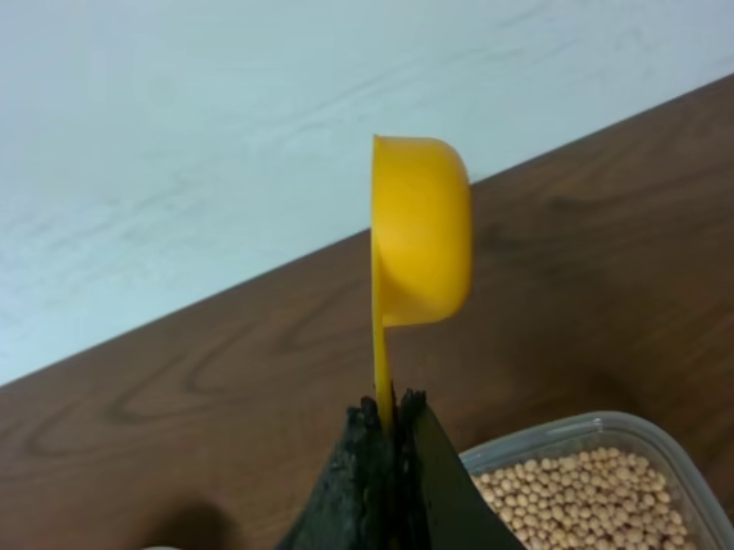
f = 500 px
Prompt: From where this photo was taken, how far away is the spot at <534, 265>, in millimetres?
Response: It's 446 millimetres away.

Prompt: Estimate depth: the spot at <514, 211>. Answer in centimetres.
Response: 49.1 centimetres or so.

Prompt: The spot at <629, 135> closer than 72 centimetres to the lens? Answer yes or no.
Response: yes

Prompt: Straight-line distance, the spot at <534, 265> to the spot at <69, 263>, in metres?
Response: 0.454 metres

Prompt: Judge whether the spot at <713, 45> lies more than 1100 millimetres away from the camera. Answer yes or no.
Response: no

